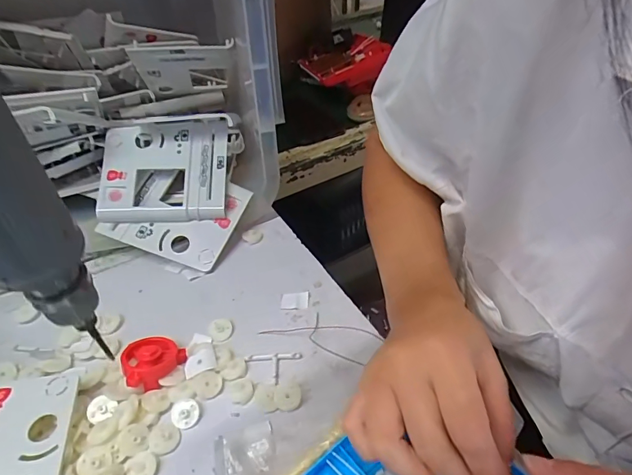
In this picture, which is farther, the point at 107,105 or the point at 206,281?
the point at 107,105

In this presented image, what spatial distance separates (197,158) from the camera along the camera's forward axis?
0.495 m

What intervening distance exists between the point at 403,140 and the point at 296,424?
25.2 cm

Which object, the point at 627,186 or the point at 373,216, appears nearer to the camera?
the point at 627,186

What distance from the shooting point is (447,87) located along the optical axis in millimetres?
298

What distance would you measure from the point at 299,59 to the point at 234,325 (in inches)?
22.63

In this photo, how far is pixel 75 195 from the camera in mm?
512

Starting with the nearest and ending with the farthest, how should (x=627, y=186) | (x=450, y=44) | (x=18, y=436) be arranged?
(x=627, y=186) → (x=450, y=44) → (x=18, y=436)

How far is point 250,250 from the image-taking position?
49.7 centimetres

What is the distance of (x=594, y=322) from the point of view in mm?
243

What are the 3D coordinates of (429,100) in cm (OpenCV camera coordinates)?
(8.7, -10.5, 32.1)

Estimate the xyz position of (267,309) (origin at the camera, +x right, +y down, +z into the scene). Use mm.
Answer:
(-50, 74, 428)

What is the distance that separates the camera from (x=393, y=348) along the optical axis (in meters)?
0.249

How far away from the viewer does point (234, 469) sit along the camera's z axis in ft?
0.997

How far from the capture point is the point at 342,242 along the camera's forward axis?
1172mm

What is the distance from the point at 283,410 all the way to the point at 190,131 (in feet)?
1.094

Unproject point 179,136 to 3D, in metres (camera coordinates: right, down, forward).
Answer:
(-0.162, -0.120, 0.499)

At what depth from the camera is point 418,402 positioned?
23.0 cm

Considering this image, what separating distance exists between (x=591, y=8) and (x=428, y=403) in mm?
220

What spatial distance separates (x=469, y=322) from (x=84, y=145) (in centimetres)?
48.0

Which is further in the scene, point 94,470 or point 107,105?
point 107,105

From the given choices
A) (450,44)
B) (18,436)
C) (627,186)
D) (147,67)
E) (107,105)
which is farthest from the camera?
(107,105)

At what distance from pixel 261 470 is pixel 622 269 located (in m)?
0.267
